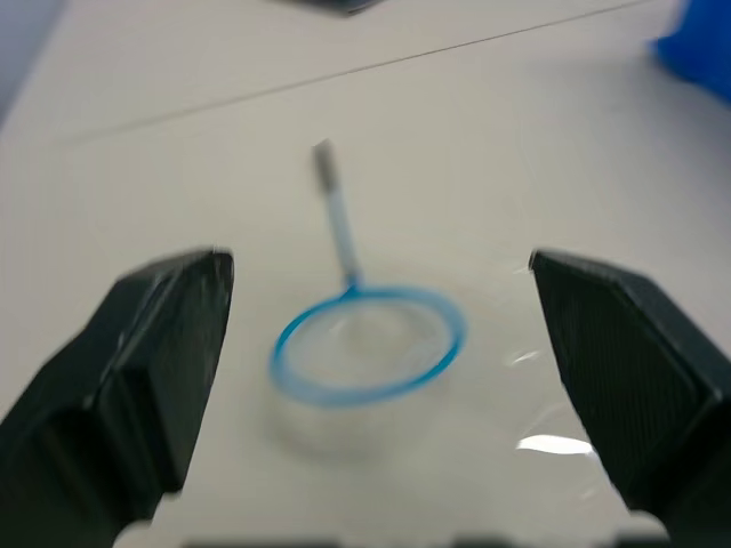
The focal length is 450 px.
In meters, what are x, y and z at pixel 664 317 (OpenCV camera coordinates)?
(0.043, 0.006, 0.063)

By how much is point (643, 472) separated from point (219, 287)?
0.080m

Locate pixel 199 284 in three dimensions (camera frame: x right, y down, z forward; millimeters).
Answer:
(-28, 2, 77)

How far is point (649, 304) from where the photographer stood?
6.4 cm

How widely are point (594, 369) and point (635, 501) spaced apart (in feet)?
0.067

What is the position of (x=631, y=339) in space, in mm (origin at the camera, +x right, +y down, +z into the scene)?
(40, 10, 67)

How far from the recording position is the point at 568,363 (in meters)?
0.084

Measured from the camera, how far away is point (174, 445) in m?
0.067

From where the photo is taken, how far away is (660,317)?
0.063 metres

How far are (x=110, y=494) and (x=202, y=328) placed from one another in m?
0.028

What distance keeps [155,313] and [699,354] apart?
0.074 meters

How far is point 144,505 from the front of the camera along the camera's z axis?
0.064 metres

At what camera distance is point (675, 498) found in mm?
61

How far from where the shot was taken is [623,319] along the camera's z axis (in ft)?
0.223

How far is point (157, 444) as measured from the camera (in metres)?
0.065

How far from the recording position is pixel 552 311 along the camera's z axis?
0.293 feet
